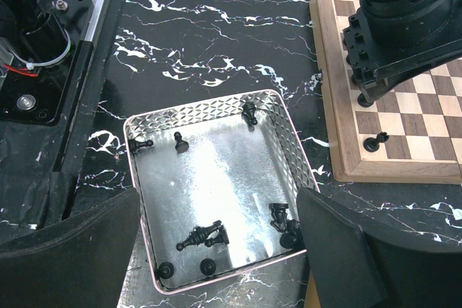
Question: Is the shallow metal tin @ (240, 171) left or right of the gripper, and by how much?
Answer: Right 23 mm

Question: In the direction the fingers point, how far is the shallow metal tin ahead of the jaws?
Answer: 111 mm

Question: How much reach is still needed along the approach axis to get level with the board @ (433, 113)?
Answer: 180 mm

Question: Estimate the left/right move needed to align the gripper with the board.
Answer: Right 270 mm

